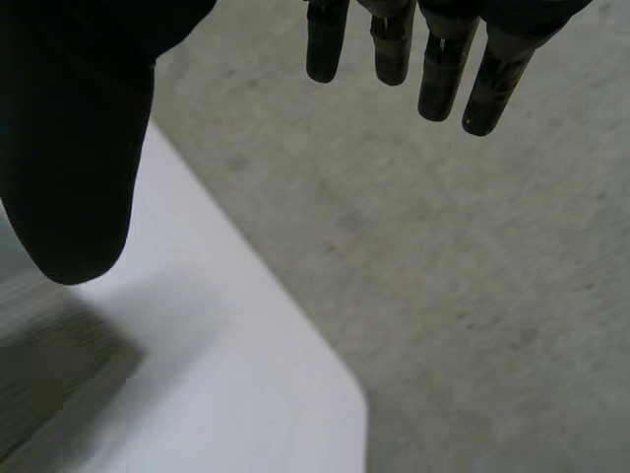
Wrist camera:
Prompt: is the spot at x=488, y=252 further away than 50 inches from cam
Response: No.

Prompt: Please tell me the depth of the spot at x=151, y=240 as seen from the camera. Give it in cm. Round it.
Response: 43 centimeters.

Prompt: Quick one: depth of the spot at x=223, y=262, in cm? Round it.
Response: 53 centimeters.

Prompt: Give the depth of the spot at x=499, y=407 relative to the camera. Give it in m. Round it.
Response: 0.64 meters.

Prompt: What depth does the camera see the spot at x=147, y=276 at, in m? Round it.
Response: 0.38 meters.

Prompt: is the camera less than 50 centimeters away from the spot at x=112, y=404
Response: Yes.

